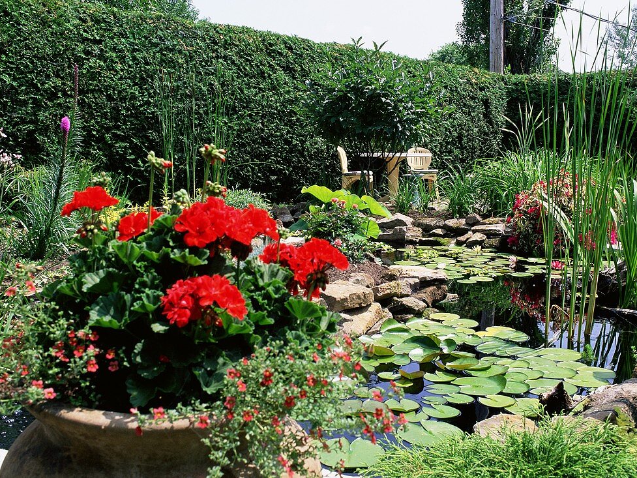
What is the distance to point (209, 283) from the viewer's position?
1051 mm

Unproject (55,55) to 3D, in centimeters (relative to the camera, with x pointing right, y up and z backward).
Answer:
(-257, 179, -547)

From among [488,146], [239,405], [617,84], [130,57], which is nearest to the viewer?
[239,405]

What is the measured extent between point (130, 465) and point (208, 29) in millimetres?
6304

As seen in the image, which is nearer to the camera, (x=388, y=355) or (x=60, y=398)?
(x=60, y=398)

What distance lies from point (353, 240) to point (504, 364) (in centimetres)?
160

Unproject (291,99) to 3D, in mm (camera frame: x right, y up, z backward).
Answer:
(-350, 1830, -7323)

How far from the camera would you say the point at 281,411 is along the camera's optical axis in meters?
1.13

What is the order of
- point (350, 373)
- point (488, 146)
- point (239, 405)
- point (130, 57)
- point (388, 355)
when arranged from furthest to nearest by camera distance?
point (488, 146) → point (130, 57) → point (388, 355) → point (350, 373) → point (239, 405)

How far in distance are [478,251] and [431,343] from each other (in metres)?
2.76

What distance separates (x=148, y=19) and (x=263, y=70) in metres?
1.52

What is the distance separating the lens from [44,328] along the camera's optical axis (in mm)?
1181

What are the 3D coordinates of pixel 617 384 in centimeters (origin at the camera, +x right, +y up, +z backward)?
(124, -60, -231)

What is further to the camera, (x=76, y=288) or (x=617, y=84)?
(x=617, y=84)

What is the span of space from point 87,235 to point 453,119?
8689 millimetres

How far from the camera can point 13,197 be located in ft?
15.3

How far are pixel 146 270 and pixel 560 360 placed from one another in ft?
7.28

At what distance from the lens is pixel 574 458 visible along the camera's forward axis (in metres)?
1.37

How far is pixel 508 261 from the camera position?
496 cm

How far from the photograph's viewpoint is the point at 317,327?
1300mm

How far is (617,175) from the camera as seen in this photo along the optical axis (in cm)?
275

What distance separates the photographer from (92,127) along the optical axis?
18.9 feet

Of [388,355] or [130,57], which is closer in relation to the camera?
[388,355]
